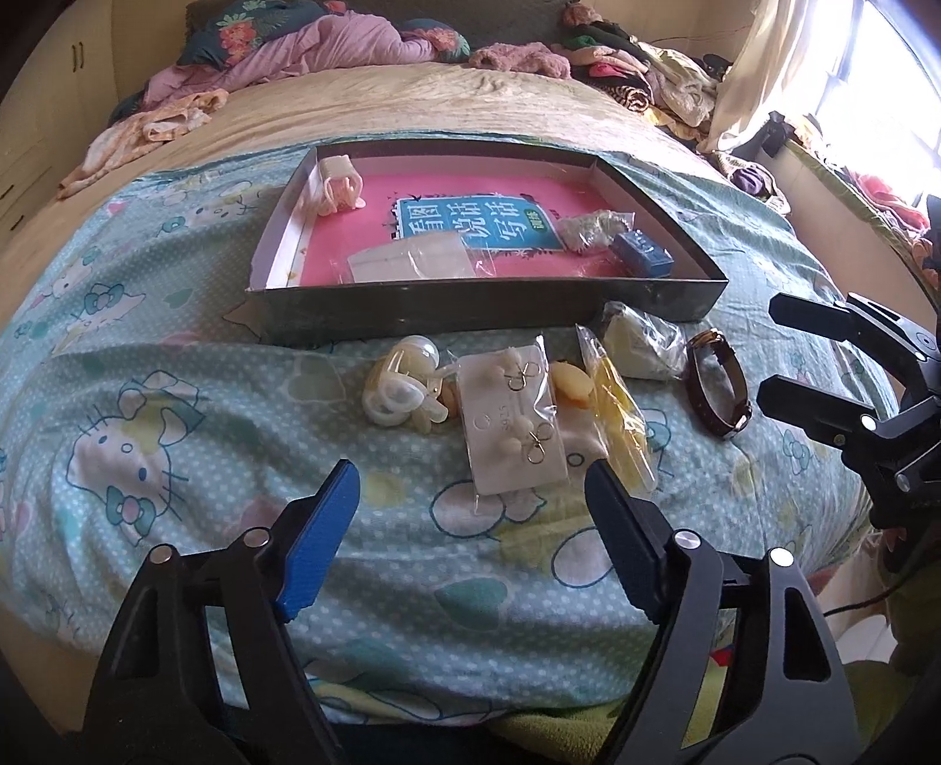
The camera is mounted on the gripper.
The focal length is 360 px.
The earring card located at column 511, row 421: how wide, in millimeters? About 41 mm across.
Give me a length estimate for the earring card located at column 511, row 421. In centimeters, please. Somewhere around 6 cm.
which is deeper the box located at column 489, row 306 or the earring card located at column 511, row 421 The box, it's more distant.
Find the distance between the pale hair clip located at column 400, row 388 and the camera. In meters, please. It's 0.14 m away.
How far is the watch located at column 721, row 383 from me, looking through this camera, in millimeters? I'd say 211 mm.
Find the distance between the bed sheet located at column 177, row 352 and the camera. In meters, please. The camera is 0.15 m from the bed sheet located at column 177, row 352.
